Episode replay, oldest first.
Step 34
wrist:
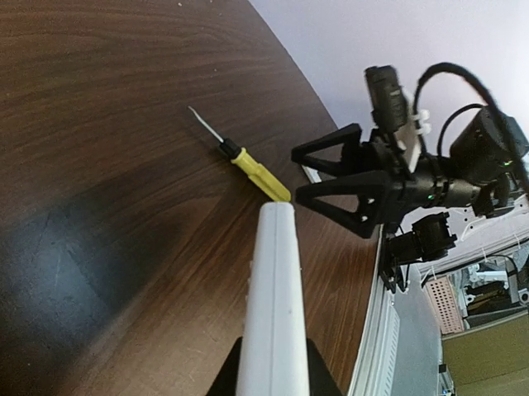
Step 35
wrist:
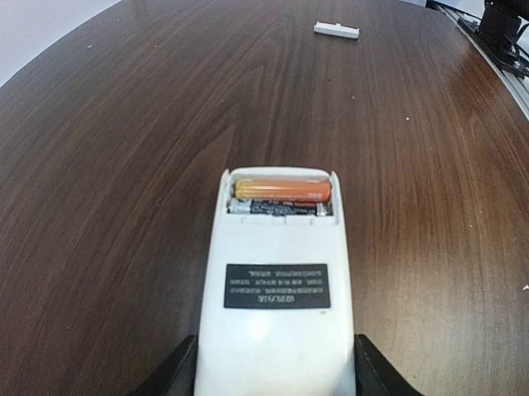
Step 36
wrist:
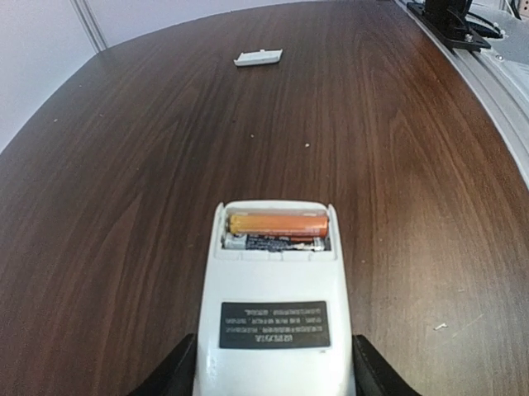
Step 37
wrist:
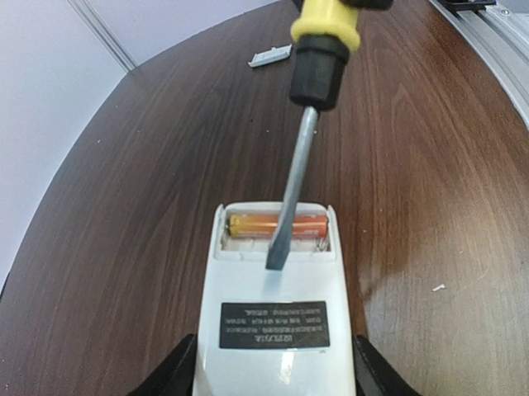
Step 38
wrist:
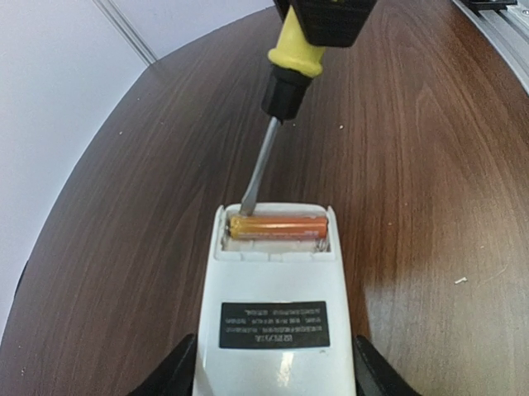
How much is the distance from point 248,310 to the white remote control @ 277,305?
Around 0.4 inches.

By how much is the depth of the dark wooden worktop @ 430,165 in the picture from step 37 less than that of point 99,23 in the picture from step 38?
15.4 inches.

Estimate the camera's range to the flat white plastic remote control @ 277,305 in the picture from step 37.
Around 3.6 inches.

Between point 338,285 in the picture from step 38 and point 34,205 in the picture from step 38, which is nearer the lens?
Point 338,285 in the picture from step 38.

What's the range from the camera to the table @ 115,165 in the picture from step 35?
Around 6.0 inches.

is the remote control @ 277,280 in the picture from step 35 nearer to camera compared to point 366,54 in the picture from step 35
Yes.

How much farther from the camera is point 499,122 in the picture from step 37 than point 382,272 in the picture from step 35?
0.9 inches.

